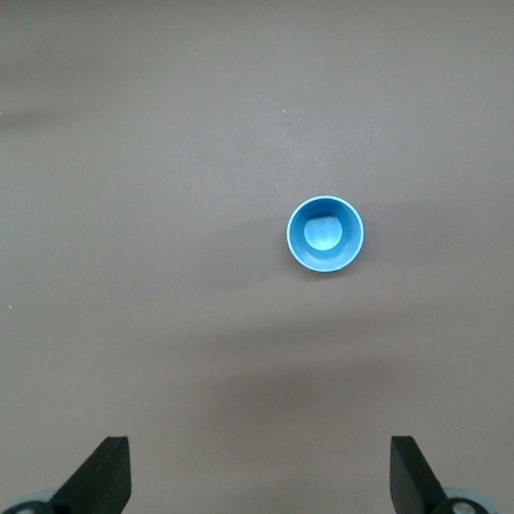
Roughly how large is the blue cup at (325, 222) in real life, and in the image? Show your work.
Real span ≈ 9.1 cm
Opposite edges: (325, 195), (325, 271)
Span in pixels = 271 - 195 = 76 px
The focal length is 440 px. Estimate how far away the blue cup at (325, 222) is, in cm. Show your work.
Distance from the camera = focal length * real span / span in pixels = 440 * 9.1 / 76 = 52.7 cm
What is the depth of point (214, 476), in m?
0.61
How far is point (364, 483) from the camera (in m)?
0.61
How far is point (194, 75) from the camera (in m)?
0.54
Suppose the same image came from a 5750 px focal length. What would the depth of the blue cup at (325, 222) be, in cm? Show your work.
Distance from the camera = focal length * real span / span in pixels = 5750 * 9.1 / 76 = 688.5 cm
